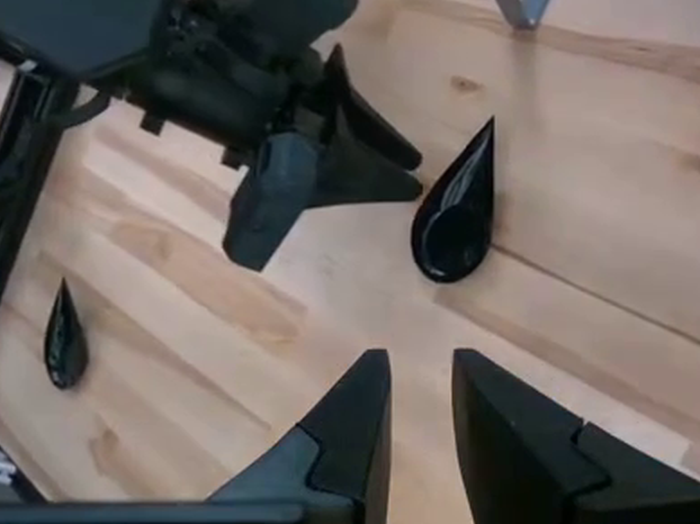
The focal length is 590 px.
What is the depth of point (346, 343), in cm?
38.5
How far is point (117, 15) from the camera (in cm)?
18.7
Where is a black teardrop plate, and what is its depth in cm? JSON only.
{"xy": [65, 341], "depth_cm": 49.8}
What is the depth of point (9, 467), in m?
0.54
